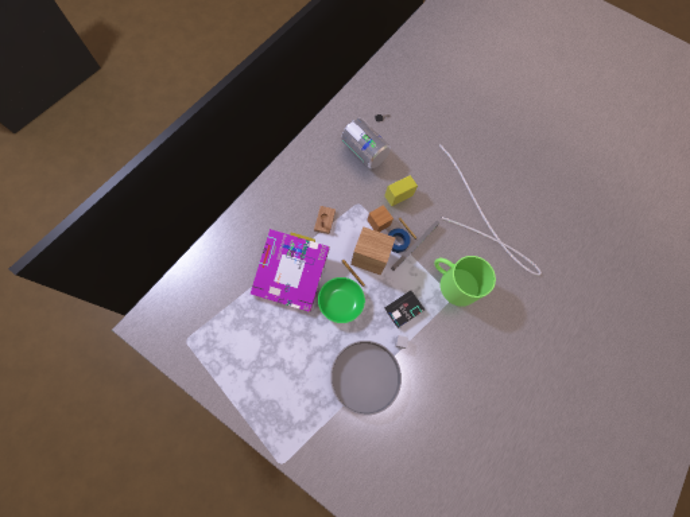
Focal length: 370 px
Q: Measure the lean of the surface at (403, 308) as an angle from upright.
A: ~90 degrees
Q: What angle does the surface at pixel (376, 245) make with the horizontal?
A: ~0 degrees
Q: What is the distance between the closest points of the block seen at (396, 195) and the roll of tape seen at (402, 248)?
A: ~7 centimeters
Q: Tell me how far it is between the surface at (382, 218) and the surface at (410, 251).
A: ~10 centimeters
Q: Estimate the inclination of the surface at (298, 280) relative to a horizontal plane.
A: ~17 degrees
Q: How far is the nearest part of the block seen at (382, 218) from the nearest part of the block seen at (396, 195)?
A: ~3 centimeters
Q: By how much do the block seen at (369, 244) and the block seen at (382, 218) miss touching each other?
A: ~3 centimeters
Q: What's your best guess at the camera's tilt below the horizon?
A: ~70 degrees
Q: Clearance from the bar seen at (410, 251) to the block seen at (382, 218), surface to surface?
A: ~7 centimeters
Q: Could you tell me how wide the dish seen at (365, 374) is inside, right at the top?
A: ~14 centimeters
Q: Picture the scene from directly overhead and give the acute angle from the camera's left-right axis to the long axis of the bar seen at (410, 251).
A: ~46 degrees
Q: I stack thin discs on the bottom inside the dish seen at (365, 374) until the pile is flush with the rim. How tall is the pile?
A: ~2 centimeters
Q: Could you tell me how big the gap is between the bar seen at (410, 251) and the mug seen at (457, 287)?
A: ~6 centimeters
